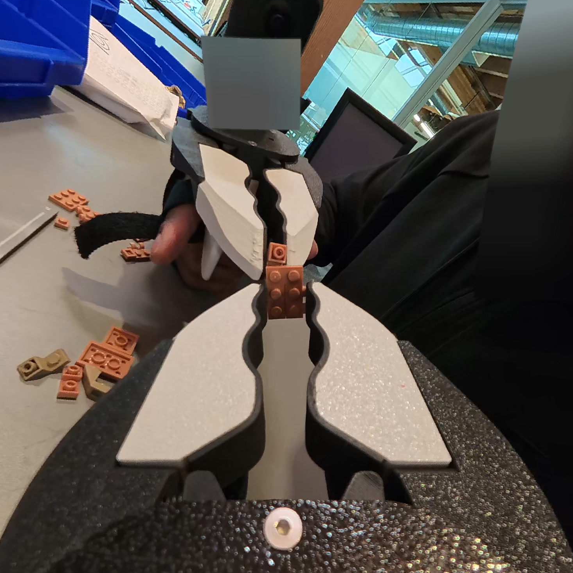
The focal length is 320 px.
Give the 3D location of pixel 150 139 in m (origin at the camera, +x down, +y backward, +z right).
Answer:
(-0.196, -0.447, -0.184)

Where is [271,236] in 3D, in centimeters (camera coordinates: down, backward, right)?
(-2.6, -17.2, -0.8)

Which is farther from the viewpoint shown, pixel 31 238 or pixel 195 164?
pixel 31 238

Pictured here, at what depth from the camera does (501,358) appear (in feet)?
0.755

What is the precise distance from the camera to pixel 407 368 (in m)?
0.083

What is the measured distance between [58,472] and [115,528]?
2.0 centimetres

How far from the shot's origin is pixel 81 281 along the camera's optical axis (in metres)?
0.197

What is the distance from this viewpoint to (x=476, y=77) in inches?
164.97

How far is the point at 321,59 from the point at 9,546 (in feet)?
6.075

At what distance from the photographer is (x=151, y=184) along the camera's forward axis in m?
0.353

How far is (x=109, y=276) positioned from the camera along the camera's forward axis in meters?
0.216

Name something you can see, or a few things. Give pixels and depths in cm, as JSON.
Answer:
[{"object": "white sheet", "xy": [127, 76], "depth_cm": 43.5}, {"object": "brown studded plate", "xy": [285, 296], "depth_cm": 13.9}]

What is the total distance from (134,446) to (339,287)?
34.0cm

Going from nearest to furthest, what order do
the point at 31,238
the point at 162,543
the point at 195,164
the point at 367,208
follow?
the point at 162,543, the point at 195,164, the point at 31,238, the point at 367,208

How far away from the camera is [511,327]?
23.4 cm

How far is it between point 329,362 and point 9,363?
14.7 cm

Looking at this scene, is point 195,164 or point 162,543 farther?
point 195,164

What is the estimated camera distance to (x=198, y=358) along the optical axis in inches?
3.37
